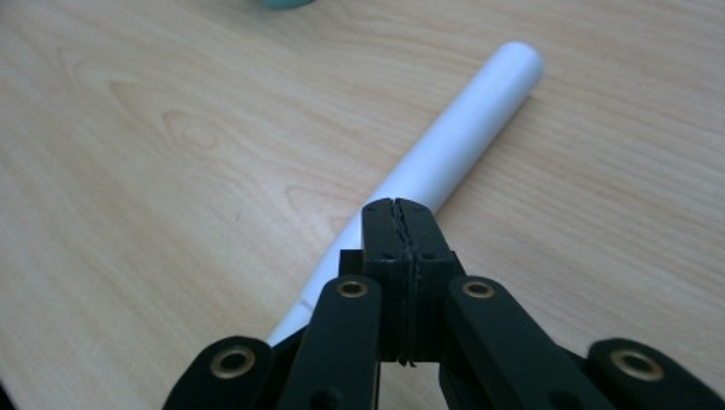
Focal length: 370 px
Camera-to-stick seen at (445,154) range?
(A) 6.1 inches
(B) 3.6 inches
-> A
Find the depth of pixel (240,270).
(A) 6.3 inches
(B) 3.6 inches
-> A
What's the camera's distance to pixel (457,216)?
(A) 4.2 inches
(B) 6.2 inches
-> B
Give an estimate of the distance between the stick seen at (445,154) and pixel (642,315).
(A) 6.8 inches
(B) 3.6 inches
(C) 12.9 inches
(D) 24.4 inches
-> B
